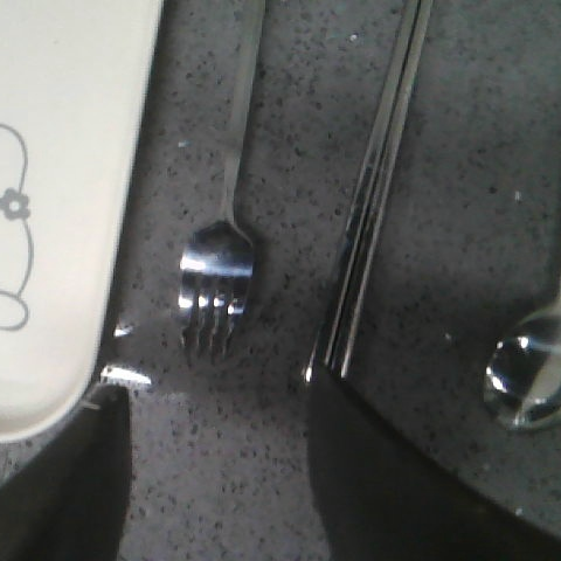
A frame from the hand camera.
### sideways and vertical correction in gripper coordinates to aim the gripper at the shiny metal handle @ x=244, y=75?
8 millimeters to the right, then 63 millimeters up.

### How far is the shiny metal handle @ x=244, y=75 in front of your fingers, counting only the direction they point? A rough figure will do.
~121 millimeters.

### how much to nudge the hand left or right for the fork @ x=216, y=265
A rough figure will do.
2 millimeters to the left.

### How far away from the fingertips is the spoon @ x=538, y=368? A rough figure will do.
~145 millimeters.

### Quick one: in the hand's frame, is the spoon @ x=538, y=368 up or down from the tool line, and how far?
35 millimeters down.

